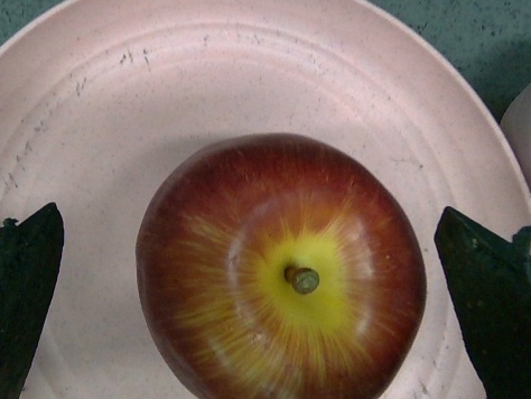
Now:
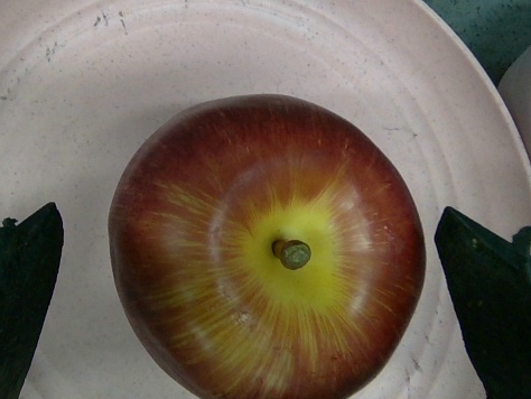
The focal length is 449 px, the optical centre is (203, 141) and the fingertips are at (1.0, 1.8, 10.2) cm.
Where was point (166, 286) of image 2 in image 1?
[189, 307]
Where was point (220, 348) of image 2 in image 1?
[237, 364]
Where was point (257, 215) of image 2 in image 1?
[271, 245]
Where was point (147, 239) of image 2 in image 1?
[173, 265]
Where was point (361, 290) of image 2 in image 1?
[365, 314]
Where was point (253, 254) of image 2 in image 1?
[267, 280]
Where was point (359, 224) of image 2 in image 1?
[363, 254]
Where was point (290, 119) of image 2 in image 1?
[301, 158]
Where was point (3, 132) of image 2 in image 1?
[36, 161]
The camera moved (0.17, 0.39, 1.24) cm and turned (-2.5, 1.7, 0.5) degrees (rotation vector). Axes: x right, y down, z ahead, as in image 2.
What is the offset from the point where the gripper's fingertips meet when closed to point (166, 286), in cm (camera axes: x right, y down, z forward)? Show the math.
Match in image 1: (189, 307)
Lens distortion: small, but the point shifts too little to triangulate reliably
Estimated depth ≈ 8.9 cm
Right of the camera = (x − centre x) × depth / focal length = (166 − 203) × 8.9 / 449 = -0.7 cm
Down from the camera = (y − centre y) × depth / focal length = (286 − 141) × 8.9 / 449 = 2.9 cm
From the fingertips = (right, down, depth) − fingertips = (-0.7, 2.9, 8.9) − (1.0, 1.8, 10.2) = (-1.7, 1.1, -1.3) cm
Between the fingers? yes
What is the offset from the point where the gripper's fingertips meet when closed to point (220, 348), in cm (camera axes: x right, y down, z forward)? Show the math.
Match in image 1: (237, 364)
Lens distortion: small
With the camera's turn undone = (237, 364) rotated by (2.5, -1.7, -0.5) degrees = (225, 339)
Parallax in y = 339 − 348 = -9 px, too small to triangulate
Estimated depth ≈ 8.7 cm
Right of the camera = (x − centre x) × depth / focal length = (220 − 203) × 8.7 / 449 = 0.3 cm
Down from the camera = (y − centre y) × depth / focal length = (348 − 141) × 8.7 / 449 = 4.0 cm
From the fingertips = (right, down, depth) − fingertips = (0.3, 4.0, 8.7) − (1.0, 1.8, 10.2) = (-0.7, 2.2, -1.5) cm
Between the fingers? maybe
